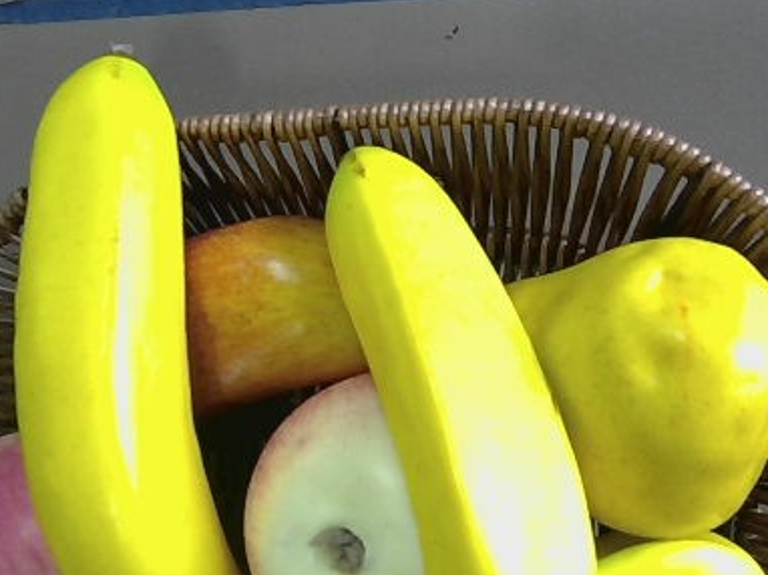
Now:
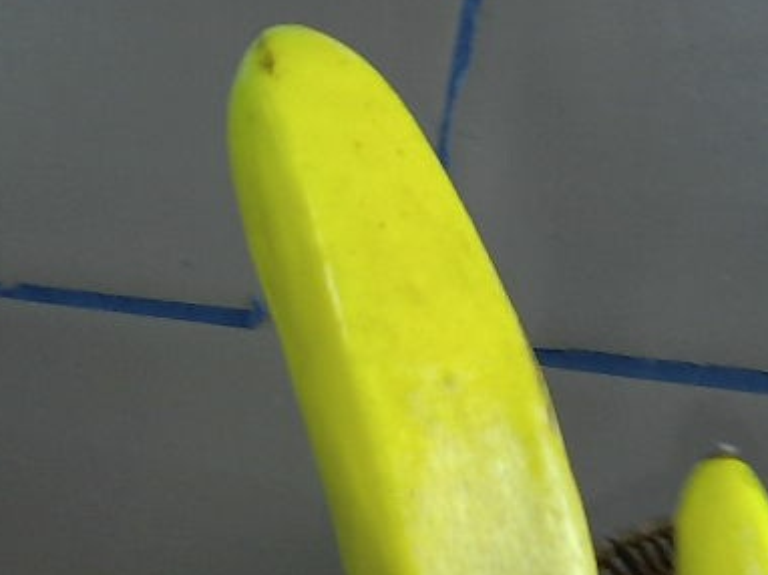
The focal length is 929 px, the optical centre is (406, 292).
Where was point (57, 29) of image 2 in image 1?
out of view
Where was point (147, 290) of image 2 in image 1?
out of view
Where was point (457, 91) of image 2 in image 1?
out of view
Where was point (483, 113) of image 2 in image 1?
out of view
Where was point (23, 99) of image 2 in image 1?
out of view
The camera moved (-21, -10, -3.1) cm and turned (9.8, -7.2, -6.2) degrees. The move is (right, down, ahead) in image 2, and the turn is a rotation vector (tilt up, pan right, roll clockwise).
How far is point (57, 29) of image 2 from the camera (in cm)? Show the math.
In image 1: out of view, so can't triangulate
Depth by eye ≈ 60.2 cm
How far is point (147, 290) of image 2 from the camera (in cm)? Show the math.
In image 1: out of view, so can't triangulate
Depth by eye ≈ 53.1 cm
